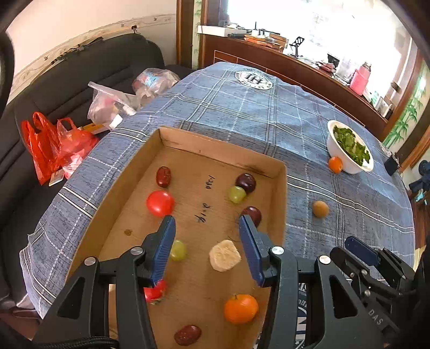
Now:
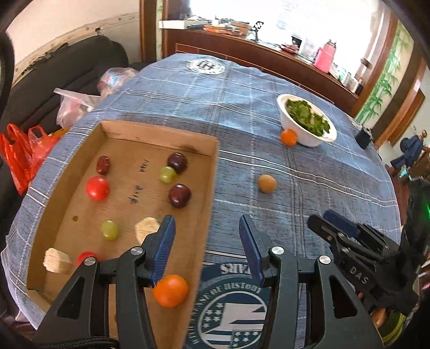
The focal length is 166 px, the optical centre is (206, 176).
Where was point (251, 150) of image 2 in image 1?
[306, 175]
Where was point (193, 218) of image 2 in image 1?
hidden
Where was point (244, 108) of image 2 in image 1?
[296, 130]
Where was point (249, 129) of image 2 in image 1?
[302, 153]
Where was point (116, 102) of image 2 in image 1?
[168, 106]
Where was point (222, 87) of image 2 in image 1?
[273, 104]
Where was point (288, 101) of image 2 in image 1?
[335, 127]
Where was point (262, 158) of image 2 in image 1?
[315, 184]
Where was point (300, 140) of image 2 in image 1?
[344, 167]
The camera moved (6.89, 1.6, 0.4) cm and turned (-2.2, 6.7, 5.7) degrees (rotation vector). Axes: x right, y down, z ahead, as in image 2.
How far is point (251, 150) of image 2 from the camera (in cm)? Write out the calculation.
Match in image 1: (306, 175)
Lens distortion: too large to triangulate
Depth ≈ 27.4 cm
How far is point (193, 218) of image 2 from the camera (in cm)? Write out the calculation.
Match in image 1: hidden, so can't triangulate
Depth ≈ 19.9 cm
